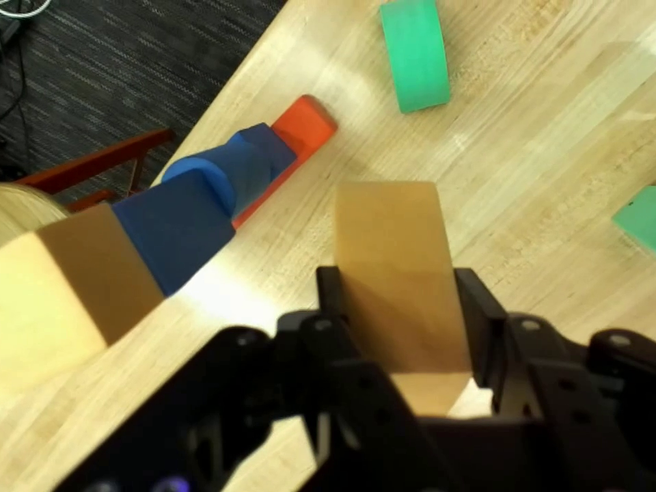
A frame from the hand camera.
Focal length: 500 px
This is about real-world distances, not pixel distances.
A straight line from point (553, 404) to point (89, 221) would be thirteen centimetres long.
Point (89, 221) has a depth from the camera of fourteen centimetres.
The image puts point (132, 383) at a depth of fifty-one centimetres.
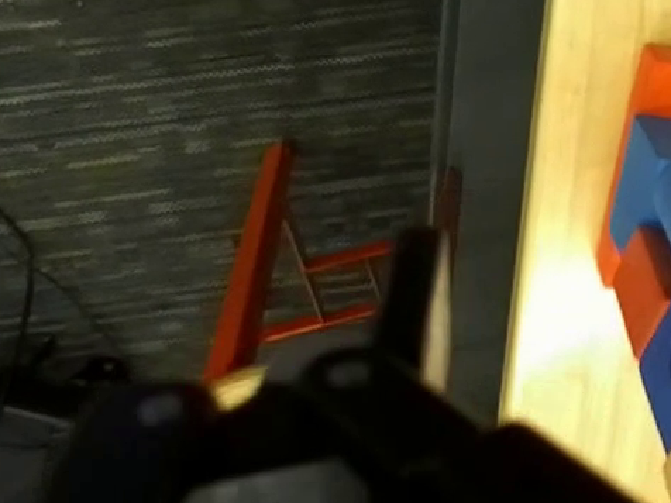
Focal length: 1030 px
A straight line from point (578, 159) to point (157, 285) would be one hundred twenty-three centimetres long.
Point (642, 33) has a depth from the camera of fifty-nine centimetres.
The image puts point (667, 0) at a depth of fifty-eight centimetres.
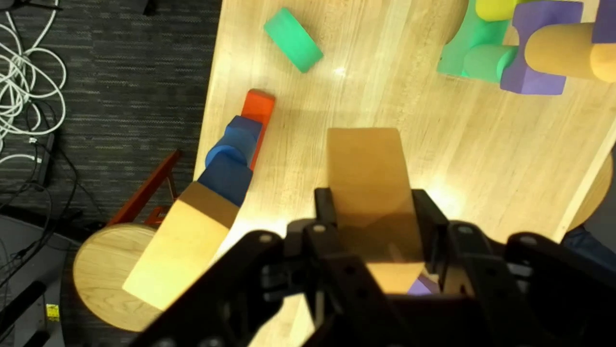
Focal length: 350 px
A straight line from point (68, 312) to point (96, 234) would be one hundred ten centimetres long.
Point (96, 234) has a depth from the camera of eighty-seven centimetres.
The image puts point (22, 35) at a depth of one hundred thirty centimetres.
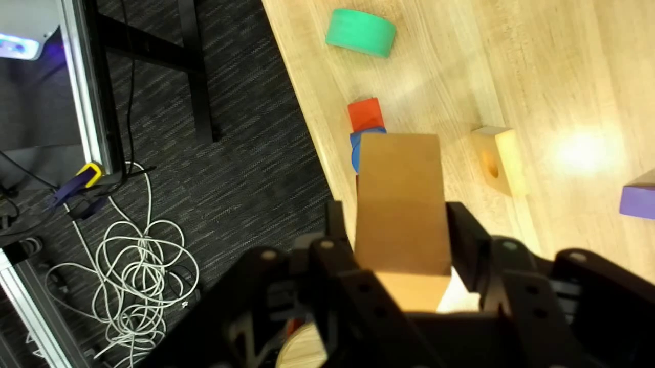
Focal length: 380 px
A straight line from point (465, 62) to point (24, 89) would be sixty-six centimetres long.
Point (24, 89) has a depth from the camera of fifty-nine centimetres.
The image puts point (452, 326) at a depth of nine centimetres.
